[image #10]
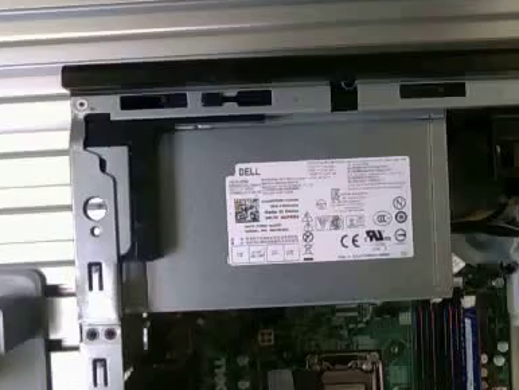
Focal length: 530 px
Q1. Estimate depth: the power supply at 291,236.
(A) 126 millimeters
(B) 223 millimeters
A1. (B)

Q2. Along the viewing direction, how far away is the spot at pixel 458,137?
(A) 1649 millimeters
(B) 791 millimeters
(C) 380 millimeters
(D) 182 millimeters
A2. (C)

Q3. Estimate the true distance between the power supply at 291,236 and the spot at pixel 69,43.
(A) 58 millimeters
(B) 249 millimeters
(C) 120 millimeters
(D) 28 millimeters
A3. (B)

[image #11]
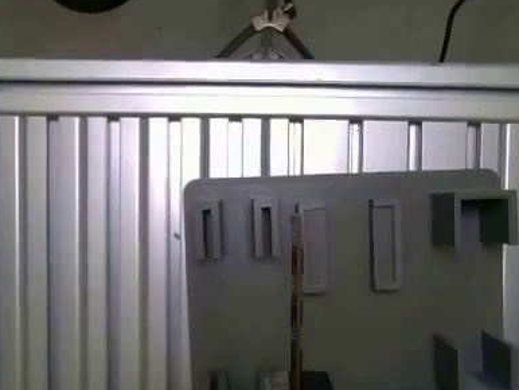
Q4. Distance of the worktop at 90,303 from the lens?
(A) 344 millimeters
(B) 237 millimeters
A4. (A)

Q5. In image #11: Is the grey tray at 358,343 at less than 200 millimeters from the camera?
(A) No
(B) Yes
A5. (A)

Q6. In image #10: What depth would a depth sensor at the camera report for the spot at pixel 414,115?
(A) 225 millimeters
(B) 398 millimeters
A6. (A)

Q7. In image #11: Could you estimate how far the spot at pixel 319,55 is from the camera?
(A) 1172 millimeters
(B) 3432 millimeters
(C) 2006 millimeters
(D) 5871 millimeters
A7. (A)

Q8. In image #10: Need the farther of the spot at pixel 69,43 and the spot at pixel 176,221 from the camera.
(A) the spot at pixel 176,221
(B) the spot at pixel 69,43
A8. (B)

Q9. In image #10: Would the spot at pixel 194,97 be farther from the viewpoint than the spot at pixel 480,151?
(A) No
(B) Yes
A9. (A)

